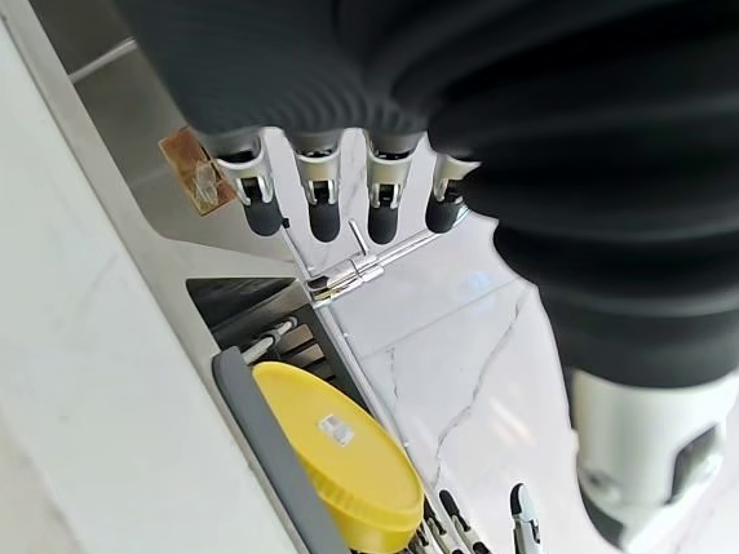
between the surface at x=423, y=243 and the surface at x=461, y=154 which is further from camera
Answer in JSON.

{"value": "surface at x=423, y=243"}

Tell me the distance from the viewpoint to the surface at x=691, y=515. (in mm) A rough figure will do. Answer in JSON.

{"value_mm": 674}

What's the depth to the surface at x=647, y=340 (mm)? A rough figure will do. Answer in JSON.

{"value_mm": 61}

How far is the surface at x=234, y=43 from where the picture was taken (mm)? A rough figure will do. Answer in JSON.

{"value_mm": 65}

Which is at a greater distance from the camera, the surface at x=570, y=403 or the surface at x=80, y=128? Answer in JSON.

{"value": "surface at x=80, y=128"}

